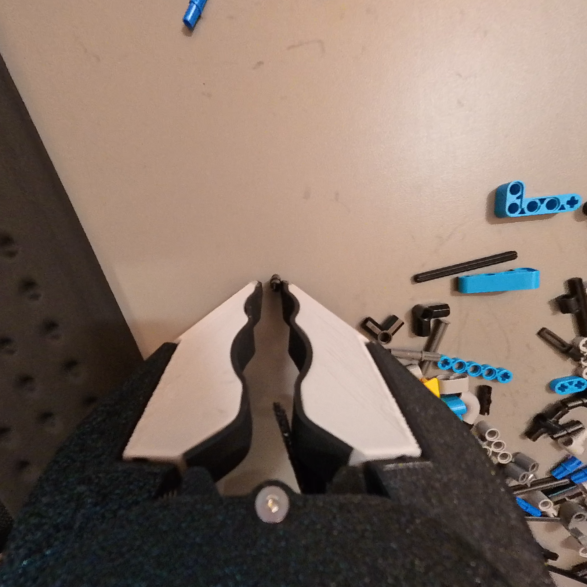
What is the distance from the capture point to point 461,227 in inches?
6.00

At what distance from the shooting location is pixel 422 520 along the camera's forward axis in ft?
0.157

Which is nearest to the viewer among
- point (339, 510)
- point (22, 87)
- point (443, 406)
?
point (339, 510)

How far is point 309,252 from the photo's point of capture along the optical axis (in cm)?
15.4

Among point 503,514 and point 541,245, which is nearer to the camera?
point 503,514

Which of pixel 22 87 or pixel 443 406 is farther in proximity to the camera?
pixel 22 87

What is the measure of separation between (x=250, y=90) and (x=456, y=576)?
6.83 inches

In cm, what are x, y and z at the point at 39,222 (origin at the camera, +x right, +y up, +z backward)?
(-12.0, 3.2, -13.5)

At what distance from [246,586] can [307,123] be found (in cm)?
16.1

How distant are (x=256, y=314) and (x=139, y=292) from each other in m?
0.076

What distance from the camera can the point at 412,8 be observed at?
5.46 inches

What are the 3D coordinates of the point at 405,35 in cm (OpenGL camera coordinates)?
(4.7, 11.0, -14.0)

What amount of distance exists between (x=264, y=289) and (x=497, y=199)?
0.388 feet

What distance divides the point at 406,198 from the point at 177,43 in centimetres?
12.6

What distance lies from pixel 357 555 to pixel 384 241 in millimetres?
133

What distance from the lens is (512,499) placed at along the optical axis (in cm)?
5.6

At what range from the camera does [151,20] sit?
0.138 meters

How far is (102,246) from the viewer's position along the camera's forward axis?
152 mm

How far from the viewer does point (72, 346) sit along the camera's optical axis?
14.1 cm

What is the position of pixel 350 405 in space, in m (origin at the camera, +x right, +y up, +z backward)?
(0.014, -0.028, -0.073)

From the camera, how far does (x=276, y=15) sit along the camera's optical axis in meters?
0.138

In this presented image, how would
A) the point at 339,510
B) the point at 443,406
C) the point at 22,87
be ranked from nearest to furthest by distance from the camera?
the point at 339,510 → the point at 443,406 → the point at 22,87

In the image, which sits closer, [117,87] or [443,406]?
[443,406]
